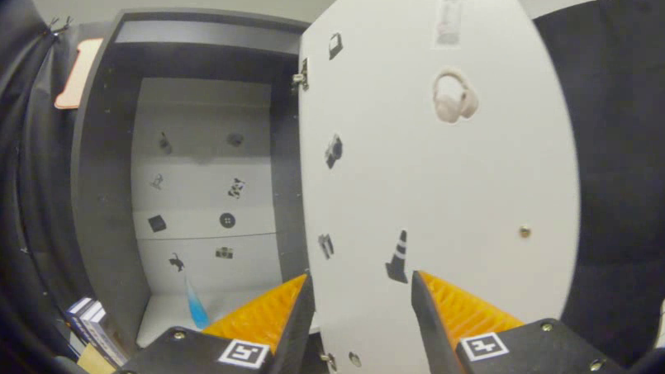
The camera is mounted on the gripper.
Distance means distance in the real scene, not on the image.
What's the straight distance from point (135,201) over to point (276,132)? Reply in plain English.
The distance is about 40.1 cm.
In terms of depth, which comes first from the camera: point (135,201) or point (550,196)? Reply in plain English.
Point (550,196) is in front.
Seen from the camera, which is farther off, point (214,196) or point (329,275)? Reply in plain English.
That's point (214,196).
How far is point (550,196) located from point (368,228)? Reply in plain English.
Just about 18.7 cm.
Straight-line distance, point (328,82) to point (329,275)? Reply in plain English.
It's about 30.7 cm.
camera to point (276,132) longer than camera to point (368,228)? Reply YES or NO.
YES
